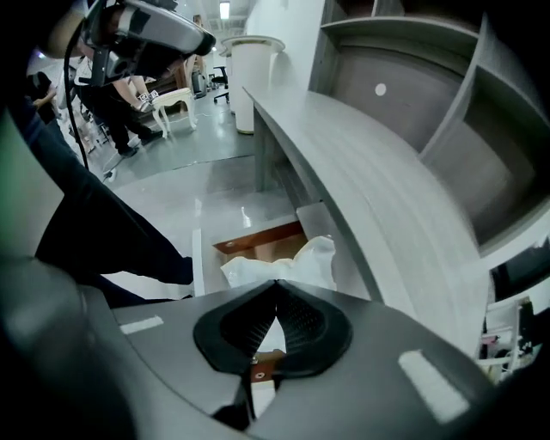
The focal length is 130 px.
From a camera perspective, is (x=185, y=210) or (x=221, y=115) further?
(x=221, y=115)

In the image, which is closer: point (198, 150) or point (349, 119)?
point (349, 119)

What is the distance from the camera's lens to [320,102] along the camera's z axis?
12.14 inches

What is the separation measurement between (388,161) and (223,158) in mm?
910

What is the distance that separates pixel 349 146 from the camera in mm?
143

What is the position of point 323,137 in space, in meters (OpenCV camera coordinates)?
(0.061, -0.105, 0.148)

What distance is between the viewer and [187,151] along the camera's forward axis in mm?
847

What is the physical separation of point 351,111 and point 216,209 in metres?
0.967

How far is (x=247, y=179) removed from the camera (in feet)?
3.202

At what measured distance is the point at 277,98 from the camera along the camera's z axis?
27.6 cm

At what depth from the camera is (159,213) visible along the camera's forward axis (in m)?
0.850

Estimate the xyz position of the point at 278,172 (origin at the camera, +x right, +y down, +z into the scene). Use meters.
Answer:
(0.012, -0.286, 0.797)

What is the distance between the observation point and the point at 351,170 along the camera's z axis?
0.113m

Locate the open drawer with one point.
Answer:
[258, 243]

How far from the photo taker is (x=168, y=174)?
73.3 centimetres

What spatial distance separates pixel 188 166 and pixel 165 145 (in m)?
0.608

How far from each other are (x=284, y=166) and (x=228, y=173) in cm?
40.8
